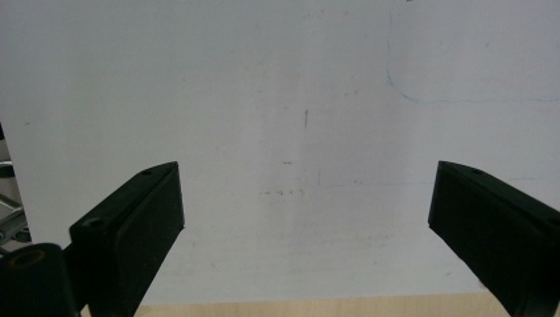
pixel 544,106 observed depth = 24.5 cm
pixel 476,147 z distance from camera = 25.1 cm
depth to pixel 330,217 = 26.0 cm
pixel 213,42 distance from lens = 21.2 cm
